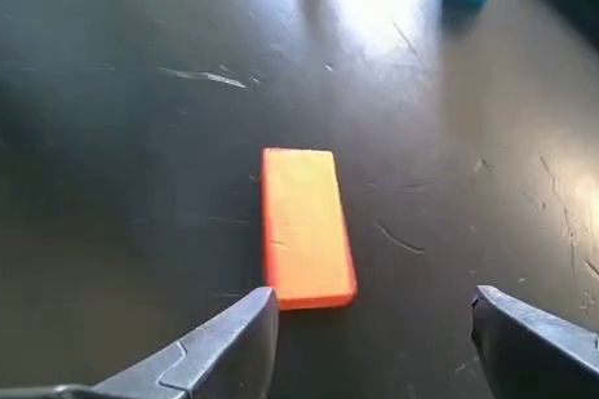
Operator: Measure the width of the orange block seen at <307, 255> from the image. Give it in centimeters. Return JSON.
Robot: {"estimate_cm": 3.0}
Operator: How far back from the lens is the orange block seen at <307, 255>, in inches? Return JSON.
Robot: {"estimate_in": 5.9}
